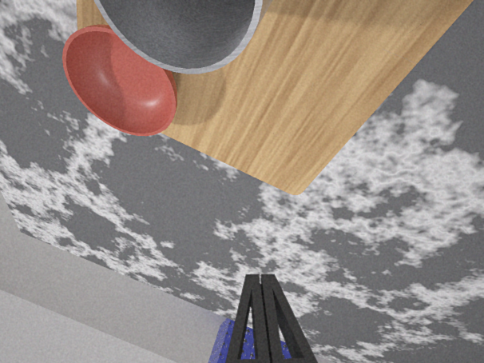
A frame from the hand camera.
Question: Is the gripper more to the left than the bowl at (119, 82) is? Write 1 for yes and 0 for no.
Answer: 0

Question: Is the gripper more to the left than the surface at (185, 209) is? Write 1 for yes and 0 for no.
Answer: 0

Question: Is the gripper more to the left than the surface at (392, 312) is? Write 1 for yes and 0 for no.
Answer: 1

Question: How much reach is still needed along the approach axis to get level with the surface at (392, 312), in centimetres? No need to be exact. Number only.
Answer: 23

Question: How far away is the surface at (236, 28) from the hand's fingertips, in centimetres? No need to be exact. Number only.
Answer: 15

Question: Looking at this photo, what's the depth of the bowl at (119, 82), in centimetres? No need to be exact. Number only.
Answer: 31

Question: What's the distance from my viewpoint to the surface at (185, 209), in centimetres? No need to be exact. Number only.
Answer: 43

